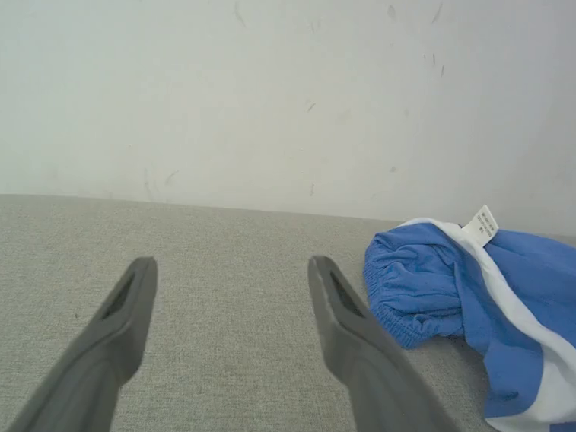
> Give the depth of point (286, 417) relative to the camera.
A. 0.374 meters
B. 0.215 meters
B
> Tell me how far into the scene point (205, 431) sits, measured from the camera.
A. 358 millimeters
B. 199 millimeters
B
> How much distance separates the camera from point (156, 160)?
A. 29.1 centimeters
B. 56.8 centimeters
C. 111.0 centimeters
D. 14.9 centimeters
B
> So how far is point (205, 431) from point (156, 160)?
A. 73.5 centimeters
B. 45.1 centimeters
B
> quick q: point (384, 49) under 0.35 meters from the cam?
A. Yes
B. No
B
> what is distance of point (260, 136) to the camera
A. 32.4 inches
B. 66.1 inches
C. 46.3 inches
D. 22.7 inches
D
